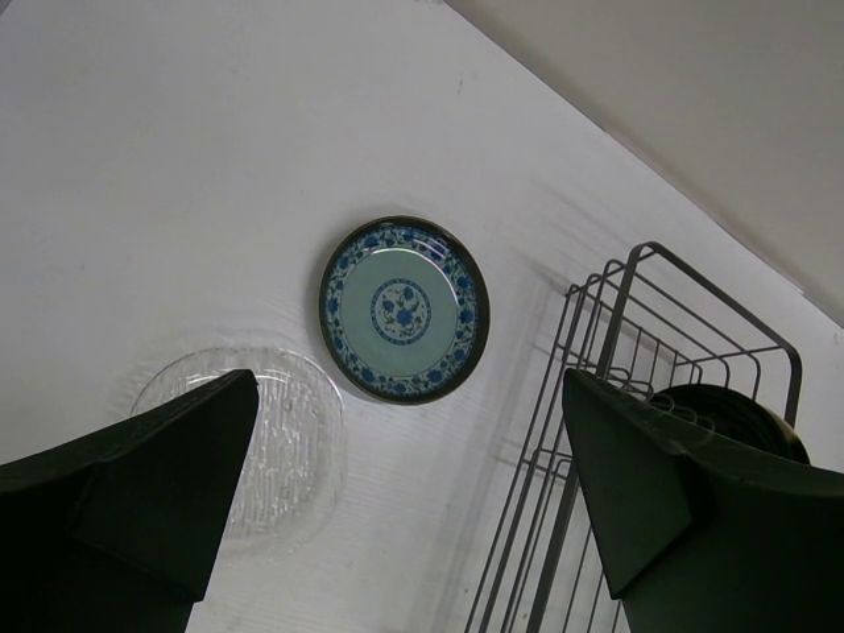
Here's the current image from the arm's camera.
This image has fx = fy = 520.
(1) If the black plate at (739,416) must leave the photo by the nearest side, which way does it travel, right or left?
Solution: right
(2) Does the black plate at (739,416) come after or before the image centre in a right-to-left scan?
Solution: before
